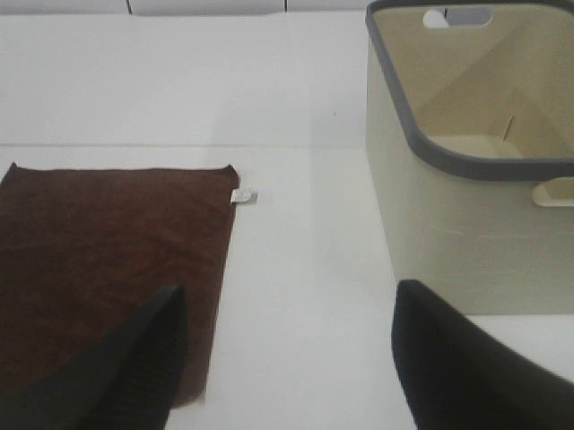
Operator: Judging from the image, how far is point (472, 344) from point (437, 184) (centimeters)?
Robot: 27.4 centimeters
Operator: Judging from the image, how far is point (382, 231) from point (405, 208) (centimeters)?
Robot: 15.4 centimeters
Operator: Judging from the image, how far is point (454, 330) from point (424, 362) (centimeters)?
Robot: 1.3 centimeters
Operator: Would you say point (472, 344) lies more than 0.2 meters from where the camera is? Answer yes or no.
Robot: No
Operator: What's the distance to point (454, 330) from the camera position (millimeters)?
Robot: 91 millimeters
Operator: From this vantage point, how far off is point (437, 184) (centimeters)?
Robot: 34.5 centimeters
